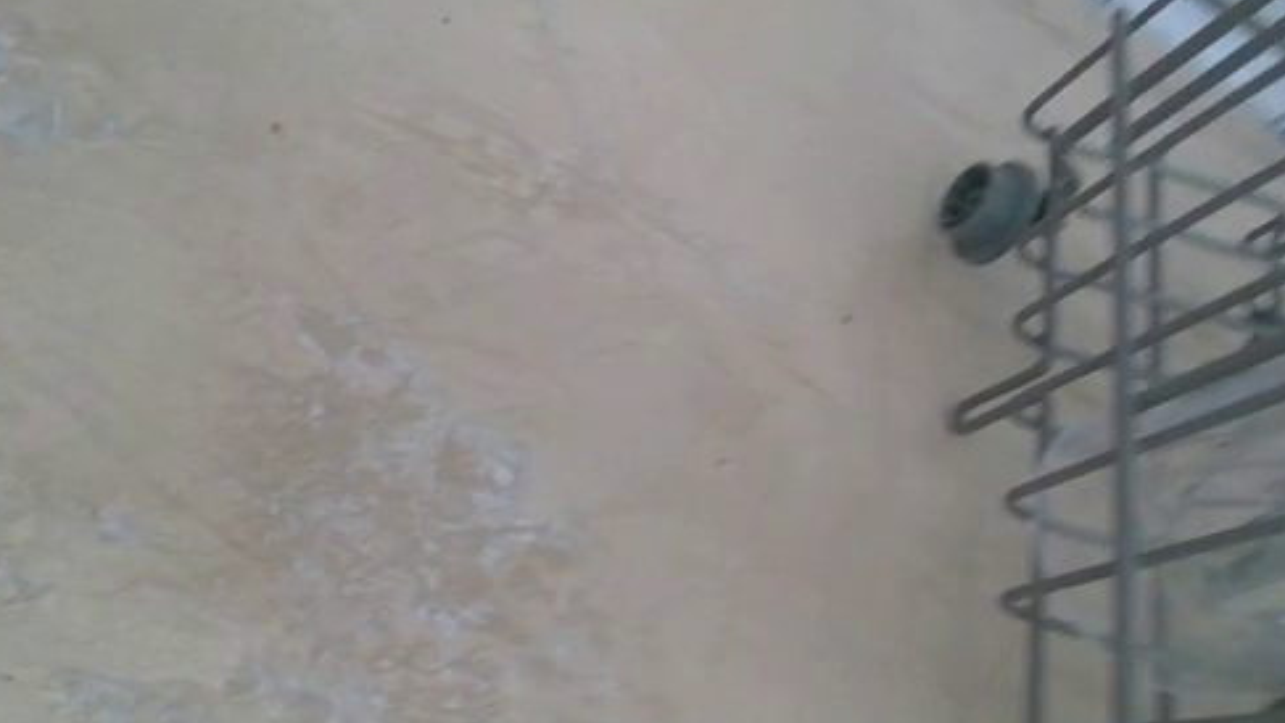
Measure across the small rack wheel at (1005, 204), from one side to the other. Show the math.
Real size ≈ 3.1 cm
Edge pixels: (978, 164), (1028, 239)
Size in pixels = √((1028 - 978)² + (239 - 164)²) = 90 px
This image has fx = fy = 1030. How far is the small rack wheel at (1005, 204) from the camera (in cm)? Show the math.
Depth = focal length · real size / size in pixels = 1030 · 3.1 / 90 = 35.5 cm
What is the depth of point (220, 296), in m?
0.260
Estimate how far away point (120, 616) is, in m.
0.226
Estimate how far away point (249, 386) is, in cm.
25.5
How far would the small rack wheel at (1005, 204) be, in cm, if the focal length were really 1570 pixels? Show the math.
Depth = focal length · real size / size in pixels = 1570 · 3.1 / 90 = 54.1 cm
